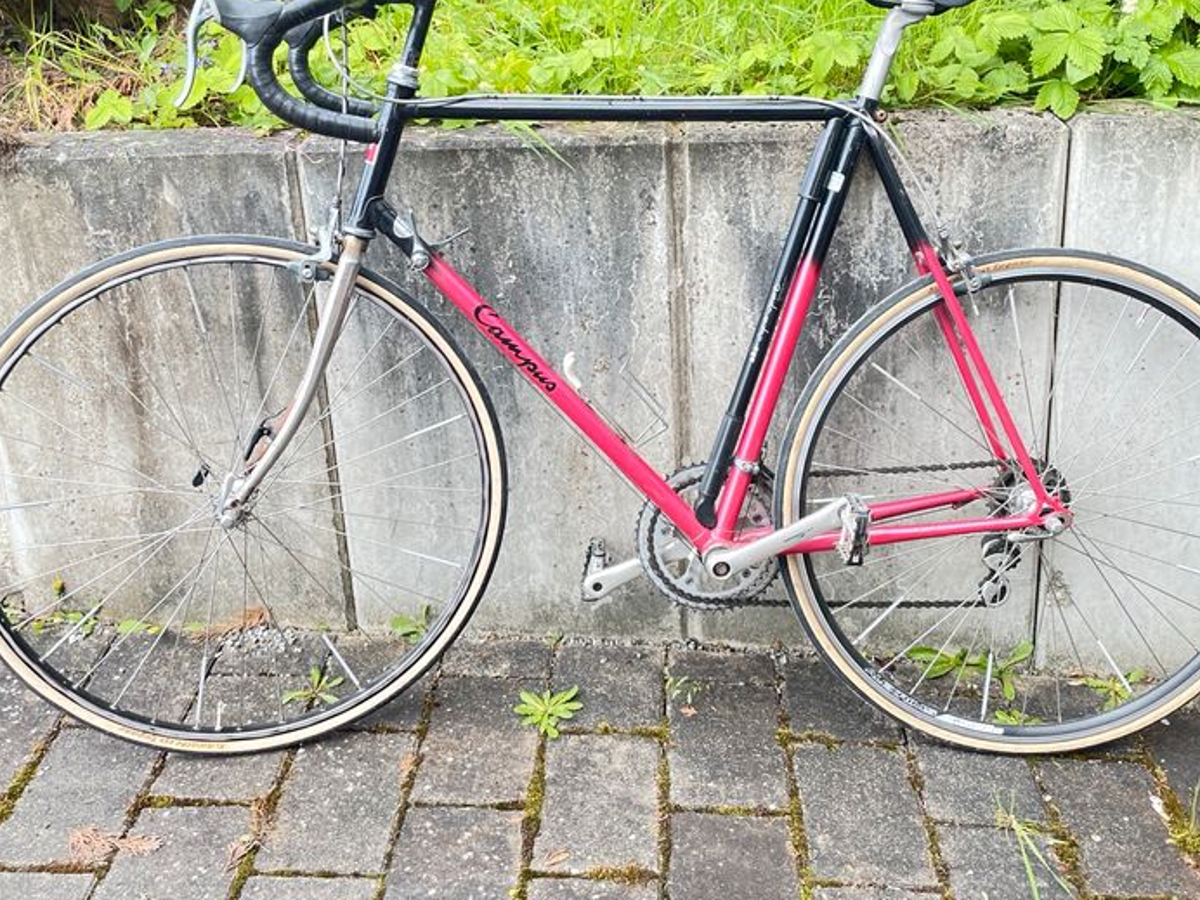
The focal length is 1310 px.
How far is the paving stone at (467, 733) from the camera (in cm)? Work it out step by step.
Edge pixels: (474, 678), (475, 805)
Actual size ≈ 26.5 cm
Size in pixels = √((475 − 474)² + (805 − 678)²) = 127 px
Depth = focal length × actual size / size in pixels = 1310 × 26.5 / 127 = 273.3 cm
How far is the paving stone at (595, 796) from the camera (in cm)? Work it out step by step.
Edge pixels: (594, 735), (594, 871)
Actual size ≈ 26.8 cm
Size in pixels = 871 − 735 = 136 px
Depth = focal length × actual size / size in pixels = 1310 × 26.8 / 136 = 258.1 cm
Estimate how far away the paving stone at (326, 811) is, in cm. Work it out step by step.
Edge pixels: (259, 865), (409, 739)
Actual size ≈ 38.7 cm
Size in pixels = √((409 − 259)² + (865 − 739)²) = 196 px
Depth = focal length × actual size / size in pixels = 1310 × 38.7 / 196 = 258.7 cm
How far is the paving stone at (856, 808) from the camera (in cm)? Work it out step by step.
Edge pixels: (864, 746), (864, 885)
Actual size ≈ 27.1 cm
Size in pixels = 885 − 746 = 139 px
Depth = focal length × actual size / size in pixels = 1310 × 27.1 / 139 = 255.4 cm
